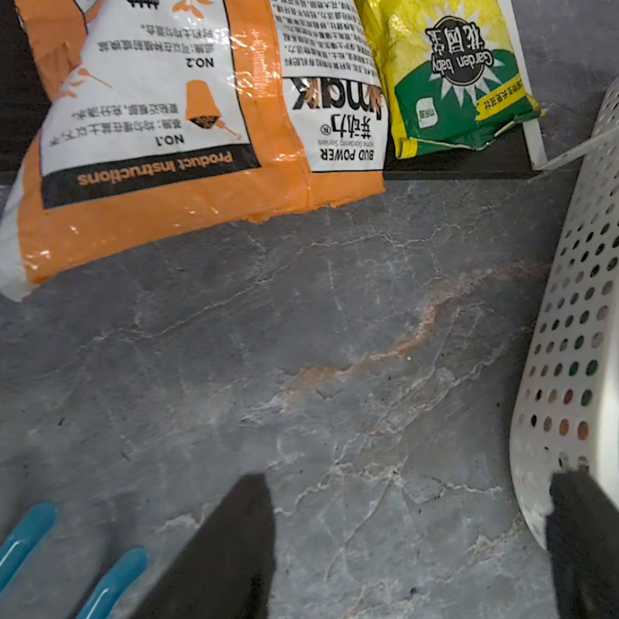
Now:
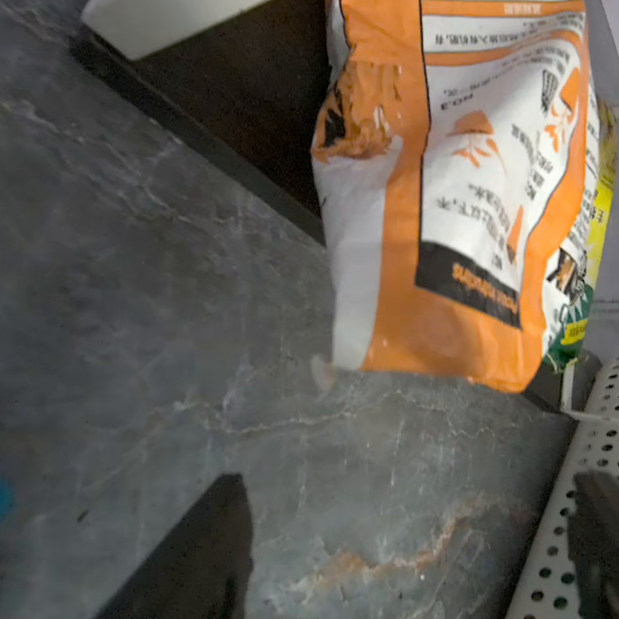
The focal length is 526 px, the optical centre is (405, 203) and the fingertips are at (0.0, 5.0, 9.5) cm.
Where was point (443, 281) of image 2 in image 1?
[73, 192]
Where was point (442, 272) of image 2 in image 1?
[66, 188]
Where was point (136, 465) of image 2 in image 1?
[85, 382]
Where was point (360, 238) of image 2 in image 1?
[9, 201]
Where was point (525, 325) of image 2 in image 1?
[268, 159]
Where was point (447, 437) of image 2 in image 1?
[393, 252]
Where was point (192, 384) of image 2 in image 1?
[102, 321]
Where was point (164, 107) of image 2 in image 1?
out of view
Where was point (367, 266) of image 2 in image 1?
[10, 217]
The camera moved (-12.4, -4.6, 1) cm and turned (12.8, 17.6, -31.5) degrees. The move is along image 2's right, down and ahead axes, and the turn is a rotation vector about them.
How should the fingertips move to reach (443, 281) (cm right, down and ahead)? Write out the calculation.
Same point in image 1: (73, 192)
Lens distortion: small
Without the rotation = (73, 192) rotated by (-12.8, -17.6, 31.5) degrees = (-154, 48)
Shift in x = -154 − 443 = -597 px
Pixels from centre = -154 − 405 = -559 px
Depth = (focal length × move right − pixels from centre × move ahead) / shift = (526 × (-12.4) − (-559) × 1) / (-597) = (-6522.4 − (-559)) / (-597) = -5963.4 / (-597) = 10.0 cm
Right of the camera = (x − centre x) × depth / focal length = (443 − 405) × 10.0 / 526 = 0.7 cm
Down from the camera = (y − centre y) × depth / focal length = (281 − 203) × 10.0 / 526 = 1.5 cm
From the fingertips = (right, down, depth) − fingertips = (0.7, 1.5, 10.0) − (0.0, 5.0, 9.5) = (0.7, -3.5, 0.5) cm
Between the fingers? no
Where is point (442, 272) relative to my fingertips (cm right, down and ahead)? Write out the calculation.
Same point in image 1: (66, 188)
Lens distortion: small
Without the rotation = (66, 188) rotated by (-12.8, -17.6, 31.5) degrees = (-160, 39)
Shift in x = -160 − 442 = -602 px
Pixels from centre = -160 − 405 = -565 px
Depth = (focal length × move right − pixels from centre × move ahead) / shift = (526 × (-12.4) − (-565) × 1) / (-602) = (-6522.4 − (-565)) / (-602) = -5957.4 / (-602) = 9.9 cm
Right of the camera = (x − centre x) × depth / focal length = (442 − 405) × 9.9 / 526 = 0.7 cm
Down from the camera = (y − centre y) × depth / focal length = (272 − 203) × 9.9 / 526 = 1.3 cm
From the fingertips = (right, down, depth) − fingertips = (0.7, 1.3, 9.9) − (0.0, 5.0, 9.5) = (0.7, -3.7, 0.4) cm
Between the fingers? no
